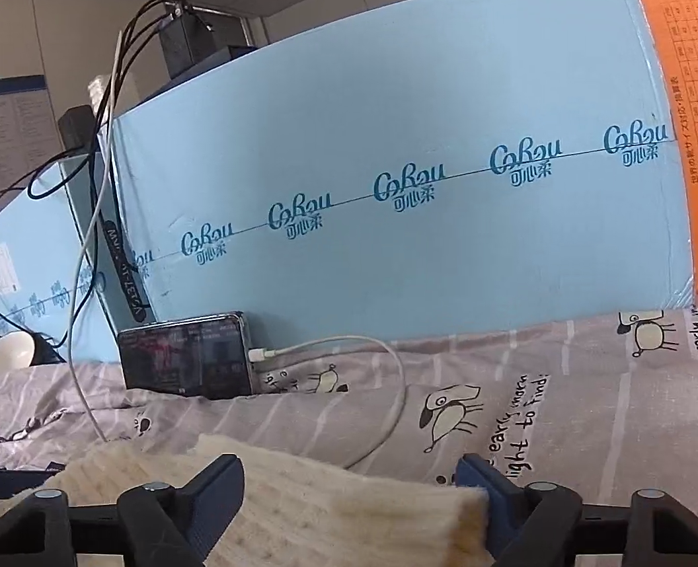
Query: Give me the range from the camera to the point at 162,533. Round it.
Result: Approximately 7 centimetres.
Query: How far away from the viewer does the point at 19,324 sit? Round it.
Result: Approximately 61 centimetres.
Query: the depth at the point at 531,275? Round it.
Result: Approximately 34 centimetres.
Query: Please tell me the depth of the point at 6,287 as seen from the camera. Round it.
Result: Approximately 60 centimetres.
Query: How far from the point at 478,205 is the point at 6,287? Round it.
Result: Approximately 64 centimetres.
